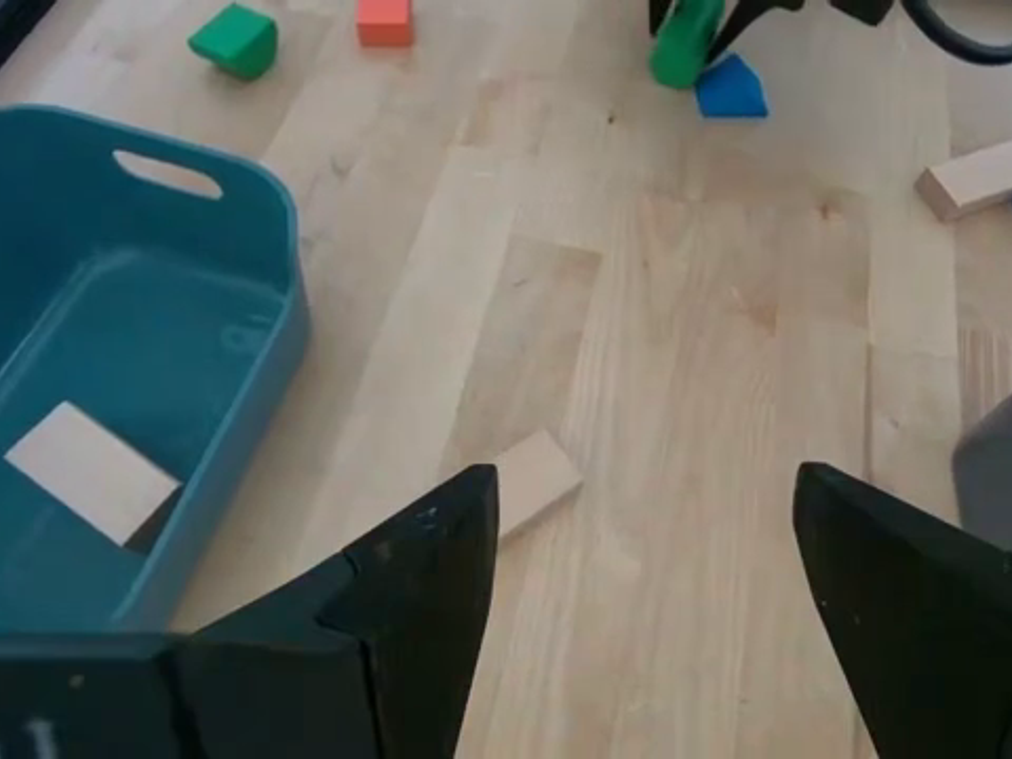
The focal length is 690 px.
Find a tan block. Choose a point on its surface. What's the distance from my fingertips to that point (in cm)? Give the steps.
Where the fingertips would meet: pixel (642, 506), depth ≈ 11.0 cm
Tan block: pixel (530, 483), depth ≈ 28.5 cm
Forward = object depth − fingertip depth = 28.5 − 11.0 = 17.5 cm
Right of the fingertips ≈ -3.0 cm
Down from the fingertips ≈ 2.1 cm
Straight-line distance = √(forward² + right² + down²) = √(17.5² + (-3.0)² + 2.1²) = 17.9 cm
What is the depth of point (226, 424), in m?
0.248
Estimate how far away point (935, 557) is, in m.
0.072
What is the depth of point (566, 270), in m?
0.348
